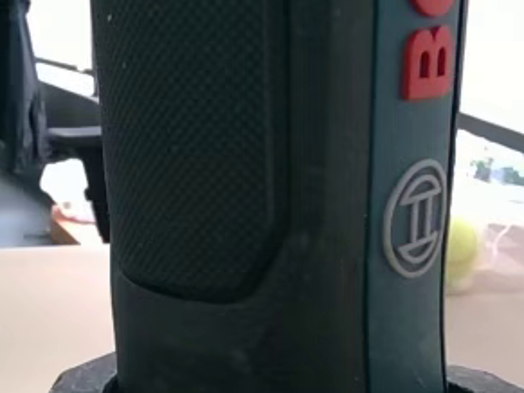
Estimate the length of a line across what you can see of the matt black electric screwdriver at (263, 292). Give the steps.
Actual size ≈ 3.4 cm
Edge pixels: (114, 292), (442, 292)
Size in pixels = 442 - 114 = 328 px
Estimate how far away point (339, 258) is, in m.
0.06
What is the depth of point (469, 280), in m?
0.65
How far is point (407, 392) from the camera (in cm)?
7.2
